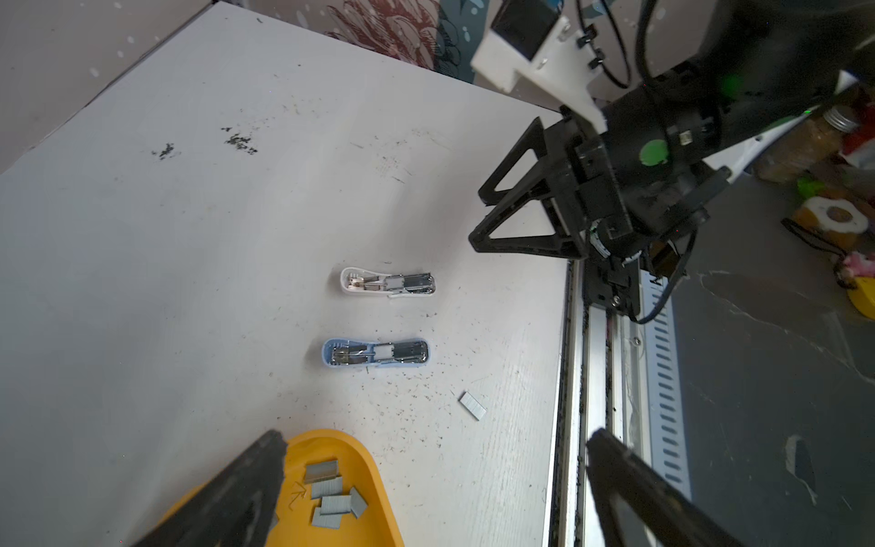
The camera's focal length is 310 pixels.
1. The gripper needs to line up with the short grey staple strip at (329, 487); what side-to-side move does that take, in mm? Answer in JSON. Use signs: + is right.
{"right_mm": -92}
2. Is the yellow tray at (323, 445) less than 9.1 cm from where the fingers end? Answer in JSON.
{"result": false}
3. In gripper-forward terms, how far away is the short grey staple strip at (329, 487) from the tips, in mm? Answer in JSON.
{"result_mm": 103}
